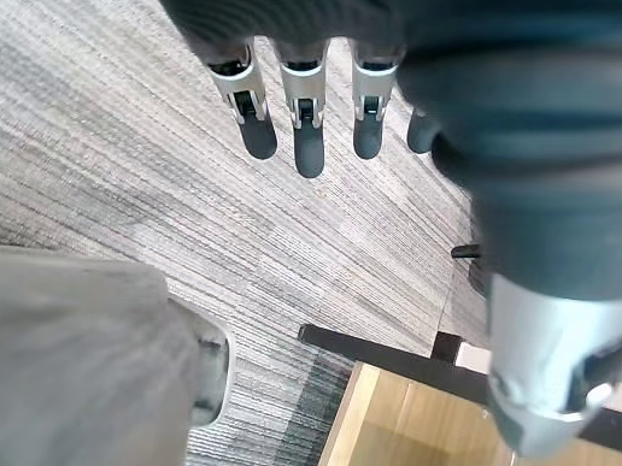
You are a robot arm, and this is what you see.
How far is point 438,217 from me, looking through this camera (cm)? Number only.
65.3
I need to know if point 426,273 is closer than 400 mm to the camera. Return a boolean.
false
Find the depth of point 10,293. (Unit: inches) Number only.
6.2
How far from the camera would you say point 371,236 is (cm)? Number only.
55.4
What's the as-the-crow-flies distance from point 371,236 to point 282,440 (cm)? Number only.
29.8
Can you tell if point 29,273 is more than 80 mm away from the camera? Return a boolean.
true
